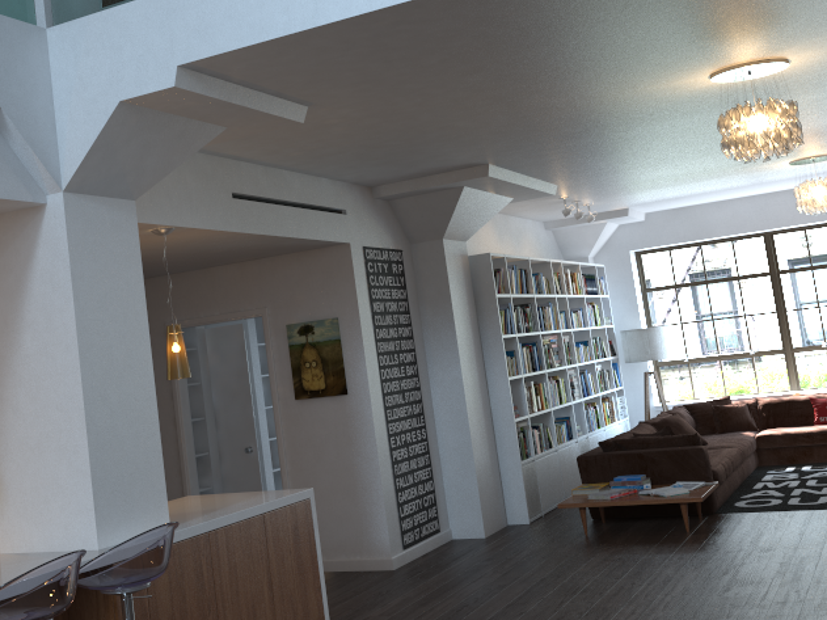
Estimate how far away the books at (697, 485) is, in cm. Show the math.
Edge pixels: (673, 484), (717, 484)
Physical size ~ 35.5 cm
Apparent size = 717 - 673 = 44 px
Focal length ~ 1160 px
Distance from the camera = focal length * physical size / apparent size = 1160 * 35.5 / 44 = 935.9 cm
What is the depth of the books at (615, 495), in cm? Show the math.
Edge pixels: (587, 496), (637, 493)
Physical size ~ 40.4 cm
Apparent size = sqrt((637 - 587)**2 + (496 - 493)**2) = 50 px
Distance from the camera = focal length * physical size / apparent size = 1160 * 40.4 / 50 = 937.3 cm
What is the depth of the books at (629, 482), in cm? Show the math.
Edge pixels: (612, 480), (651, 483)
Physical size ~ 32.6 cm
Apparent size = sqrt((651 - 612)**2 + (483 - 480)**2) = 39 px
Distance from the camera = focal length * physical size / apparent size = 1160 * 32.6 / 39 = 969.6 cm
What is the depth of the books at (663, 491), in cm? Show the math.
Edge pixels: (640, 496), (691, 487)
Physical size ~ 40.6 cm
Apparent size = sqrt((691 - 640)**2 + (496 - 487)**2) = 52 px
Distance from the camera = focal length * physical size / apparent size = 1160 * 40.6 / 52 = 905.7 cm
